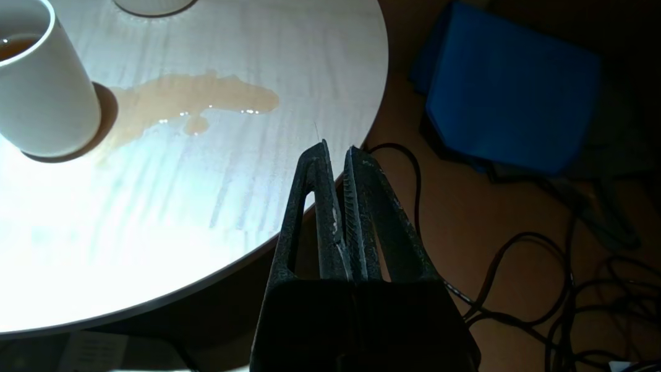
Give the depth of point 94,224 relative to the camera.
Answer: Around 11in
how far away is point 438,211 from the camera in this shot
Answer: Around 26in
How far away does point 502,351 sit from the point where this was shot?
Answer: Around 22in
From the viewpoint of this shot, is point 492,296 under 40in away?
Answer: Yes
